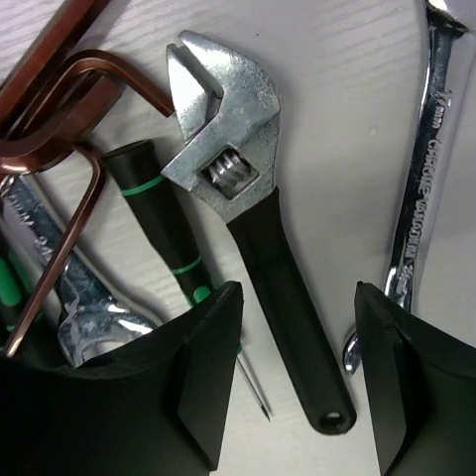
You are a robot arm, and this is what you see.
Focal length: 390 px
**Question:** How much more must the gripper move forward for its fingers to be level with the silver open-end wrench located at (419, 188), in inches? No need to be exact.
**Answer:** 1 inch.

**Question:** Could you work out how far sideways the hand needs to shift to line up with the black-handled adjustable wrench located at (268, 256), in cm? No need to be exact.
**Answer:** Left 1 centimetre.

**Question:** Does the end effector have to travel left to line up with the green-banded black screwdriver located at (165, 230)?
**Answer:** Yes.

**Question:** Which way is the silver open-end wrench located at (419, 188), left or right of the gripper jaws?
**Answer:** Right.

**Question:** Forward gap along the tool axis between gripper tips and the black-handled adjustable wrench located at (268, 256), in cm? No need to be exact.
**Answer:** 1 centimetre.

